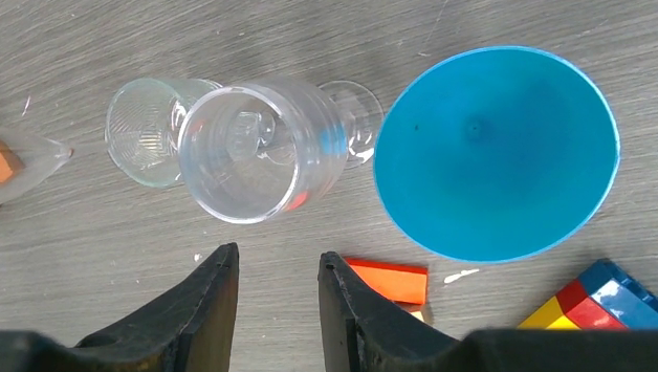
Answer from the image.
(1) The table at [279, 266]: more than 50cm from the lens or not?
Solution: no
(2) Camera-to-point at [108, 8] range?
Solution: The point at [108, 8] appears at a camera distance of 39.1cm.
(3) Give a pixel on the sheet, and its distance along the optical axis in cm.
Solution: No sheet in view, so I can't say.
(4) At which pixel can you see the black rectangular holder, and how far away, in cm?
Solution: I can't see the black rectangular holder here.
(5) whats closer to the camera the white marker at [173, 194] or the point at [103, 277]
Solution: There isn't a white marker in this view.
